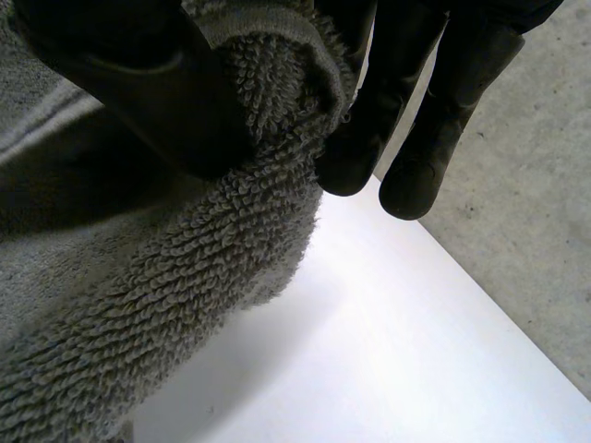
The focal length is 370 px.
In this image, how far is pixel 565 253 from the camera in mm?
524

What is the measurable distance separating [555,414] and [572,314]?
0.168 m

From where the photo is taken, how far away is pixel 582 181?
19.74 inches

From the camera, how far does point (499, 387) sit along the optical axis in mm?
403

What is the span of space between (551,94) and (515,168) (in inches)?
4.31

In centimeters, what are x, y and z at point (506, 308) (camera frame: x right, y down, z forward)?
(34.2, 14.4, 57.7)

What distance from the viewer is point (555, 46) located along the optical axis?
0.498m

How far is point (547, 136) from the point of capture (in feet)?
1.694

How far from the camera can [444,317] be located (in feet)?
1.482

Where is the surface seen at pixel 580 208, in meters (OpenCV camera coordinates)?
(0.405, -0.015, 0.507)

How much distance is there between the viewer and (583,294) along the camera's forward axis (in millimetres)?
519

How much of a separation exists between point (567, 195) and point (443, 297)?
0.235 meters

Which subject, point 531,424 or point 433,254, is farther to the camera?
point 433,254

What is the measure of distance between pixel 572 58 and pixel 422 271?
1.159 feet

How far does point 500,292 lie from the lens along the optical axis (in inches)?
22.75

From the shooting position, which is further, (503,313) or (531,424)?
(503,313)
